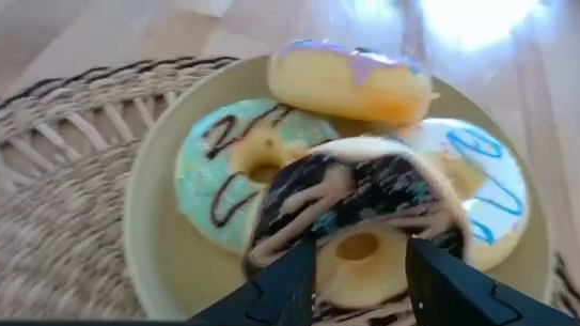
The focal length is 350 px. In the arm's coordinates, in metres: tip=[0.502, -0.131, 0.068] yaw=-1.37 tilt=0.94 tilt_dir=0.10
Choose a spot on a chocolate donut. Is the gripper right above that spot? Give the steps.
Chocolate donut: pixel (357, 219)
Where the gripper would land: (353, 276)
Offset right in the picture: about -0.003 m
Offset up in the picture: about 0.009 m
Picture right, in the arm's axes = (cos(yaw), sin(yaw)) = (cos(-1.37), sin(-1.37)) = (0.199, -0.980)
Picture up, in the arm's axes = (-sin(yaw), cos(yaw)) = (0.980, 0.199)
Move = offset right * picture right + offset up * picture up = -0.003 * (0.199, -0.980) + 0.009 * (0.980, 0.199) = (0.008, 0.005) m
New position = tip + move = (0.502, -0.131) + (0.008, 0.005) = (0.510, -0.126) m
Length of the move = sqrt(0.008^2 + 0.005^2) = 0.009 m
Lined up (within 0.02 m)? 0.009 < 0.02, so yes
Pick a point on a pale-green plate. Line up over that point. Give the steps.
Pale-green plate: pixel (158, 267)
Where the gripper would land: (353, 276)
Offset right in the picture: about -0.077 m
Offset up in the picture: about 0.009 m
Picture right, in the arm's axes = (cos(yaw), sin(yaw)) = (cos(-1.37), sin(-1.37)) = (0.199, -0.980)
Picture up, in the arm's axes = (-sin(yaw), cos(yaw)) = (0.980, 0.199)
Move = offset right * picture right + offset up * picture up = -0.077 * (0.199, -0.980) + 0.009 * (0.980, 0.199) = (-0.007, 0.077) m
New position = tip + move = (0.502, -0.131) + (-0.007, 0.077) = (0.495, -0.054) m
Length of the move = sqrt((-0.007)^2 + 0.077^2) = 0.077 m
Lined up already (within 0.02 m)? 0.077 >= 0.02, so no
